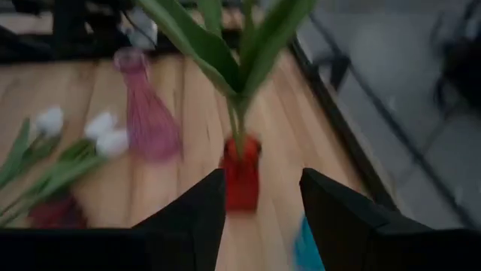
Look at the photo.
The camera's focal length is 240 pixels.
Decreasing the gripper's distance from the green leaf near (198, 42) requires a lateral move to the left.
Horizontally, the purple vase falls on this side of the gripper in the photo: left
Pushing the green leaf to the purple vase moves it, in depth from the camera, farther
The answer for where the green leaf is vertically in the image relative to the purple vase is up.
